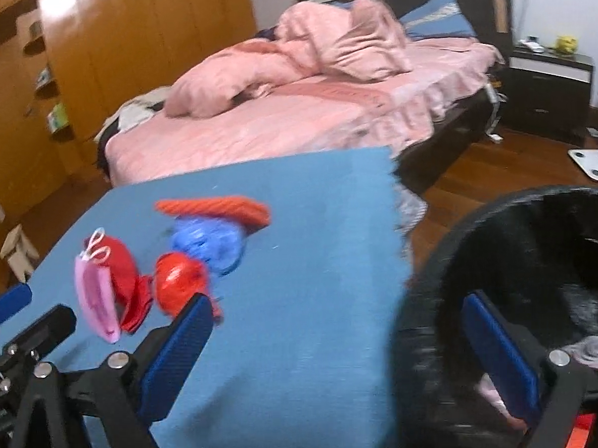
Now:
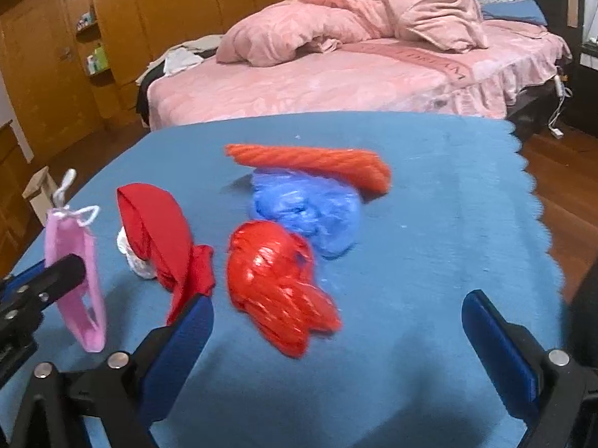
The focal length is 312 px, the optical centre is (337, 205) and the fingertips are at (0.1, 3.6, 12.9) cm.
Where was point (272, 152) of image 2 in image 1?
[183, 204]
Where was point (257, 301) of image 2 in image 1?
[168, 303]
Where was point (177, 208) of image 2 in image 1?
[126, 251]
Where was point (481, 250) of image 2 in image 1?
[331, 258]
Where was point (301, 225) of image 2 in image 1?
[201, 253]
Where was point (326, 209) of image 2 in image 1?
[214, 241]
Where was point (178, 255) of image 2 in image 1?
[128, 283]
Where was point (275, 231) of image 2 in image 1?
[179, 259]
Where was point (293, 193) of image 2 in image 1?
[196, 231]
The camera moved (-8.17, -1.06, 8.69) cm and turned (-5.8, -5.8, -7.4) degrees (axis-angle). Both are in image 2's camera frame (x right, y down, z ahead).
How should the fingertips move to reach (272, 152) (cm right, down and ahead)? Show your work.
In image 1: (183, 204)
Lens distortion: too large to triangulate
Estimated depth: about 23.5 cm
Right of the camera: about -5.0 cm
Down from the camera: about -4.1 cm
Offset = (right, down, depth) - fingertips = (-5.0, -4.1, 23.5) - (0.1, 3.6, 12.9) = (-5.1, -7.7, 10.6) cm
Would the fingertips close on that exact spot? no
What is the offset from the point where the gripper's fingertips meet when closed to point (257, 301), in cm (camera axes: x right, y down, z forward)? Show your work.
In image 1: (168, 303)
Lens distortion: too large to triangulate
Estimated depth: about 15.6 cm
Right of the camera: about -4.3 cm
Down from the camera: about 5.1 cm
Offset = (right, down, depth) - fingertips = (-4.3, 5.1, 15.6) - (0.1, 3.6, 12.9) = (-4.4, 1.5, 2.7) cm
Would the fingertips close on that exact spot? no
